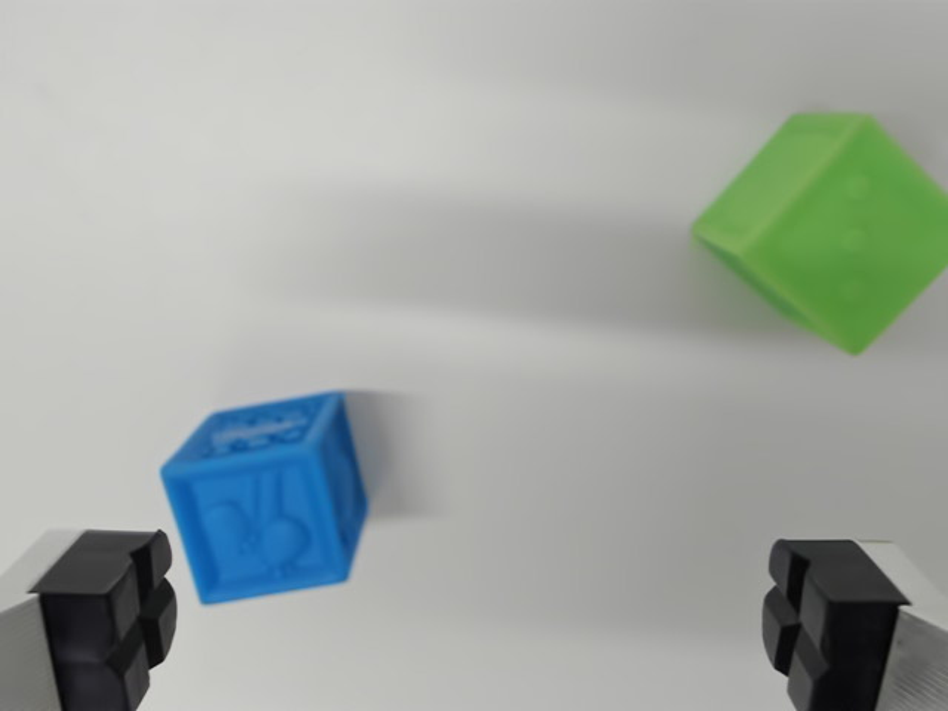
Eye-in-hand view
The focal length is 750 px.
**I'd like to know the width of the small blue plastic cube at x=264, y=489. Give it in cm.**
7.0 cm

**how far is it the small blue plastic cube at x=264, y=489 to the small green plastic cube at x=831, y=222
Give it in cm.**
20.4 cm

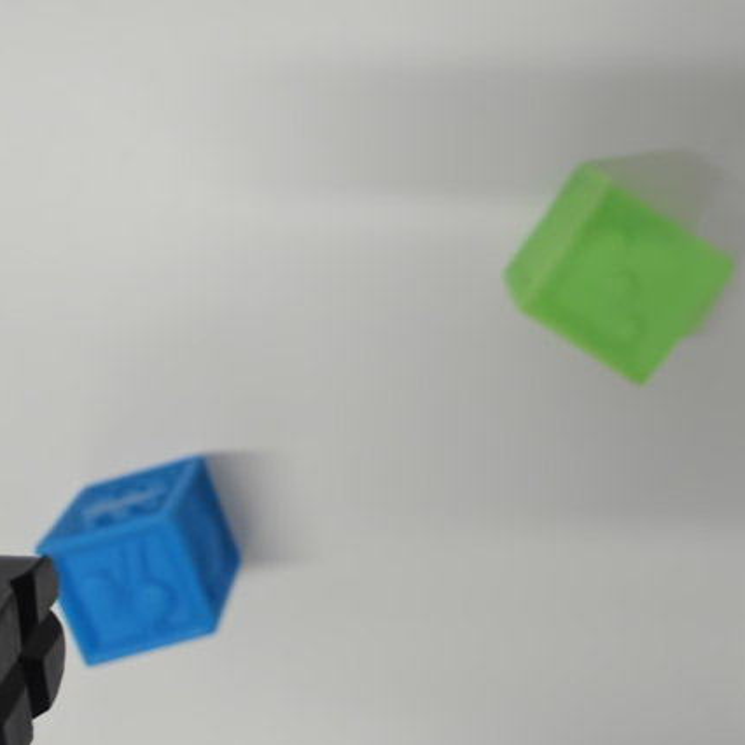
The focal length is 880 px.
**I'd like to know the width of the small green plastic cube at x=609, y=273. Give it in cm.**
7.2 cm

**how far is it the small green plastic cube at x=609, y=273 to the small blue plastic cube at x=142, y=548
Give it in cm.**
20.0 cm

